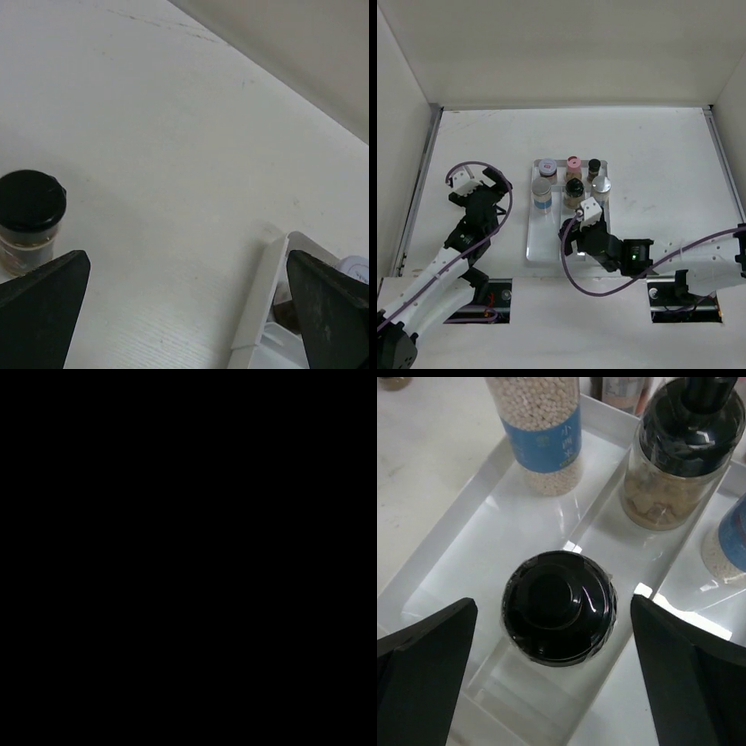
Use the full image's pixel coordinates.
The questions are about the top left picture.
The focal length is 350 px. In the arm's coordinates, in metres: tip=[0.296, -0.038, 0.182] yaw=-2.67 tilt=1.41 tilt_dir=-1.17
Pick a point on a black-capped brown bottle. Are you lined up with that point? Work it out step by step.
Black-capped brown bottle: pixel (27, 215)
Going straight down, the gripper lands at: (98, 332)
Gap right in the image ≈ -0.068 m
Gap up in the image ≈ 0.038 m
Image right, in the arm's axes = (cos(yaw), sin(yaw)) = (cos(-2.67), sin(-2.67)) = (-0.891, -0.454)
Image up, in the arm's axes = (-sin(yaw), cos(yaw)) = (0.454, -0.891)
Move = gap right × image right + gap up × image up = -0.068 × (-0.891, -0.454) + 0.038 × (0.454, -0.891) = (0.078, -0.003) m
New position = tip + move = (0.296, -0.038) + (0.078, -0.003) = (0.374, -0.041) m
Length of the move = √(0.078² + (-0.003)²) = 0.078 m
Lined up (within 0.02 m)? 0.078 ≥ 0.02, so no
